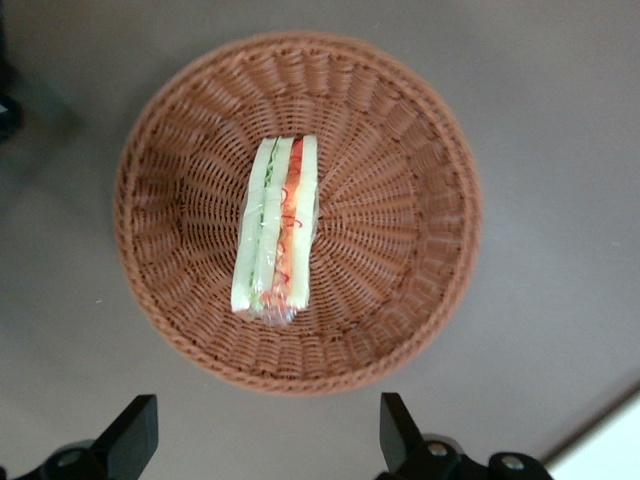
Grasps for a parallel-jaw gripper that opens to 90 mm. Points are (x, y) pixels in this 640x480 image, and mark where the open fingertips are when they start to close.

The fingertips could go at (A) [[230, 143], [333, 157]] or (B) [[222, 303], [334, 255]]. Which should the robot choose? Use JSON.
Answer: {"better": "B", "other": "slips"}

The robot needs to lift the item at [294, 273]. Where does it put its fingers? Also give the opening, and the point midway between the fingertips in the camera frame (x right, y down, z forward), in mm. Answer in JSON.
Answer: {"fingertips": [[226, 222], [325, 232]], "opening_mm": 71, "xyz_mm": [-33, -12, 276]}

